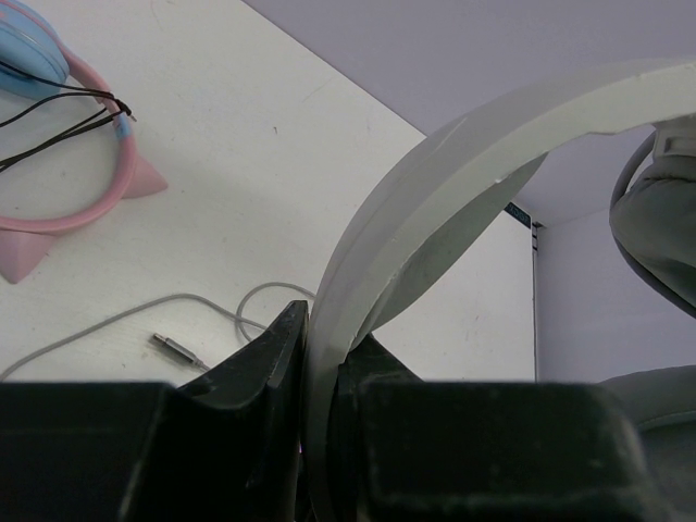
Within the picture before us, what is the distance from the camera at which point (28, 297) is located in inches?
14.51

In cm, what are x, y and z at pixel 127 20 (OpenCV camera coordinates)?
(-24.4, -28.2, 48.6)

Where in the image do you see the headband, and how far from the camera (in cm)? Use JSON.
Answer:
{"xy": [435, 185], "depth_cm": 7.9}

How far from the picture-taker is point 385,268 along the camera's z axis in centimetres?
8.2

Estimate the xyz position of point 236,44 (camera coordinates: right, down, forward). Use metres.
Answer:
(-0.139, -0.297, 0.569)

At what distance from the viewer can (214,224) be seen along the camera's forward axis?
0.487 m

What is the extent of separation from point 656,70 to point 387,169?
628 millimetres

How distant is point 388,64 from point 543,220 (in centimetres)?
51.7

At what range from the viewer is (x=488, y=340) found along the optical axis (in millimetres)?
723

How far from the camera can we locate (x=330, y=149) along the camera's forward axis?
0.620 meters

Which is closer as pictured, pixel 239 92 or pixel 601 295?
pixel 239 92

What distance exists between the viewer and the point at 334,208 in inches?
23.50

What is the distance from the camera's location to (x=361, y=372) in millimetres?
85

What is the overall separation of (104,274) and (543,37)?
614 millimetres

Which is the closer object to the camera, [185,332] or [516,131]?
[516,131]

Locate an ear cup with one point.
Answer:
(663, 218)

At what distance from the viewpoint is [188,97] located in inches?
20.00

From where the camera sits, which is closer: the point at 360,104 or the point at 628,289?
the point at 360,104

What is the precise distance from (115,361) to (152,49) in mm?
358
